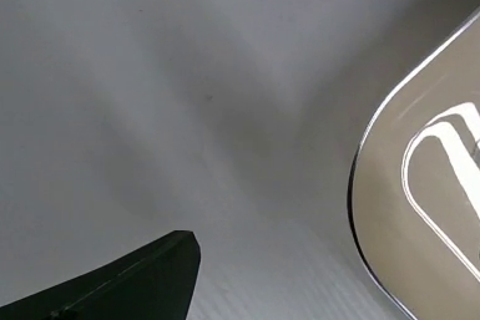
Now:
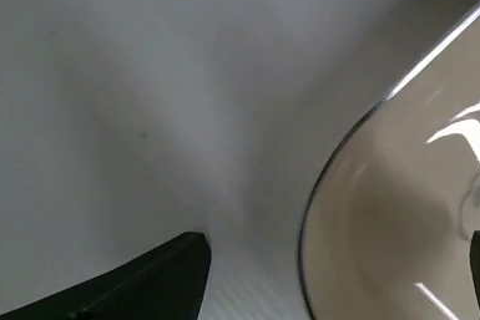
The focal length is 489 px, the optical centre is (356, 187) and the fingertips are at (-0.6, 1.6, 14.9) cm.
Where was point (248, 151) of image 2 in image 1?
[293, 117]
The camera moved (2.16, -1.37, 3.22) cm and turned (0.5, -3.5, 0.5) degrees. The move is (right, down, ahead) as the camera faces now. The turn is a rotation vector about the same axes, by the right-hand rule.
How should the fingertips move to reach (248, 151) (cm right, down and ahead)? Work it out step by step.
Match in image 1: (293, 117)
Lens distortion: small
Corrected for the turn = (293, 117) rotated by (-0.5, 3.5, -0.5) degrees = (323, 122)
Disparity in x = 323 - 248 = 75 px
Pixels from centre = 323 - 356 = -33 px
Depth = (focal length × move right - pixels from centre × move ahead) / disparity = (489 × 2.16 - (-33) × 3.22) / 75 = (1056.24 - (-106.26)) / 75 = 1162.5 / 75 = 15.5 cm
Right of the camera = (x - centre x) × depth / focal length = (248 - 356) × 15.5 / 489 = -3.4 cm
Down from the camera = (y - centre y) × depth / focal length = (151 - 187) × 15.5 / 489 = -1.1 cm
Offset = (right, down, depth) - fingertips = (-3.4, -1.1, 15.5) - (-0.6, 1.6, 14.9) = (-2.8, -2.7, 0.6) cm
Is that point where the fingertips would close? no
